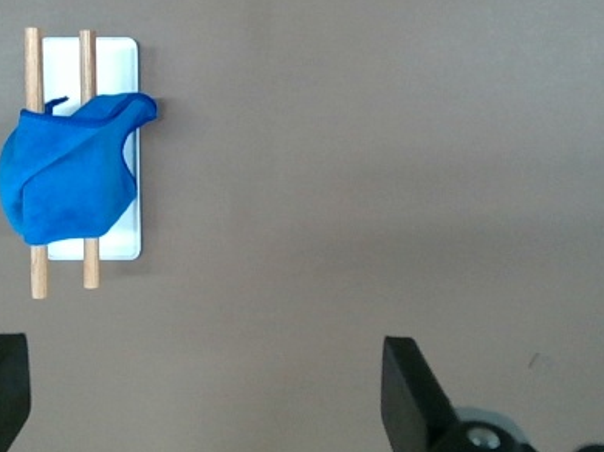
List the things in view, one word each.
Cloth, sticks, tray, gripper, surface
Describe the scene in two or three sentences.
A blue cloth is draped over two wooden sticks that lie across a white rectangular tray on a plain grey-brown surface. The rest of the surface is mostly empty. Black gripper fingers show at the bottom of the picture.
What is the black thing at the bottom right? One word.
Gripper
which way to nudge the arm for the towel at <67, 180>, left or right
Left
